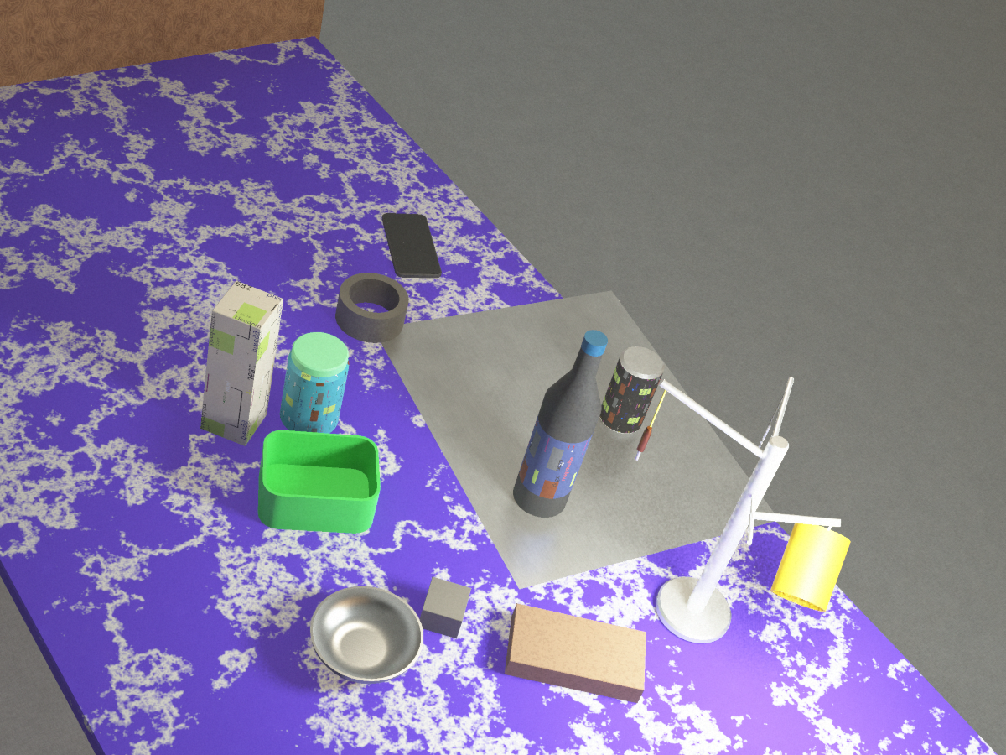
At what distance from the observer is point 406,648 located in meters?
1.671

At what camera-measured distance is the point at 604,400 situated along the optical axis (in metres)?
2.037

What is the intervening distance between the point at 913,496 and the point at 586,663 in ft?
6.170

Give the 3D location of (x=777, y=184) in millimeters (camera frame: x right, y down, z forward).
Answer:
(838, -590, 4221)

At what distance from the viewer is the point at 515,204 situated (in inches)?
151.60

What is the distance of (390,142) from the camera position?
2447 millimetres

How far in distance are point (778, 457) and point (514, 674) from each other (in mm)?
416

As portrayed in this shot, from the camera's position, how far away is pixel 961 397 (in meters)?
3.665

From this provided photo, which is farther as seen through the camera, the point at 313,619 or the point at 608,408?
the point at 608,408

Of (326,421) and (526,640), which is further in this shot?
(326,421)

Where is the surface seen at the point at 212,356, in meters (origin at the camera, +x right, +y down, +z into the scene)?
(-0.373, -0.026, 1.775)

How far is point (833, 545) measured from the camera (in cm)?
166.2

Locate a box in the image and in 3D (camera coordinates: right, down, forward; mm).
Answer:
(576,653), at (90, 339, 1698)

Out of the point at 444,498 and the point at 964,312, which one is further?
the point at 964,312

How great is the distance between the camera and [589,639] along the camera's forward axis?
1.718 meters

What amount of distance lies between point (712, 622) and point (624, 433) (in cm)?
34.5

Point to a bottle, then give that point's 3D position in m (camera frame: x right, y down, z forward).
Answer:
(562, 434), at (0.076, 0.073, 1.777)

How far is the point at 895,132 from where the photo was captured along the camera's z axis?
461.2 cm

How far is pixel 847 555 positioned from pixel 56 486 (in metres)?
1.970
